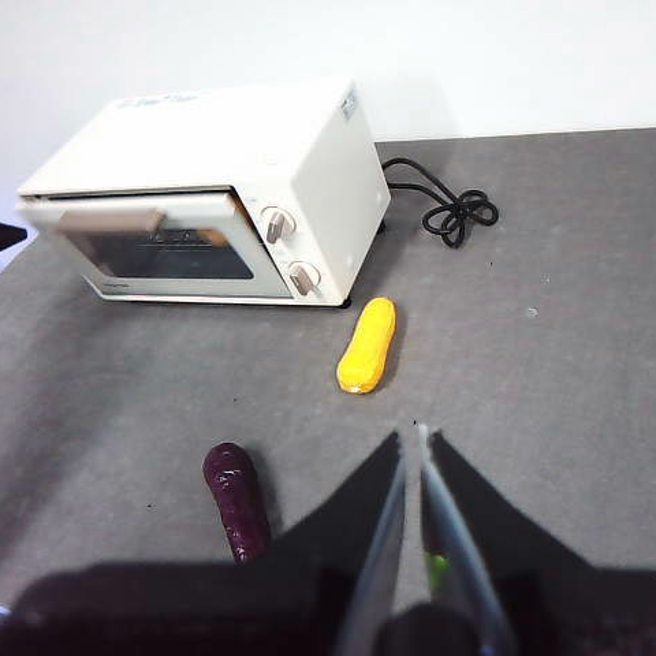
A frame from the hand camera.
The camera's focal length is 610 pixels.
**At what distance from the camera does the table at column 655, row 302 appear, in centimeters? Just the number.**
64.9

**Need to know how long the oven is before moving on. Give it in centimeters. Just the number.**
42.7

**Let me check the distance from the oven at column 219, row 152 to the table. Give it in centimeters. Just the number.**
48.5

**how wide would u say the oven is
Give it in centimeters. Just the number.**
25.5

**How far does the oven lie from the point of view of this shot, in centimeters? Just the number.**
65.0

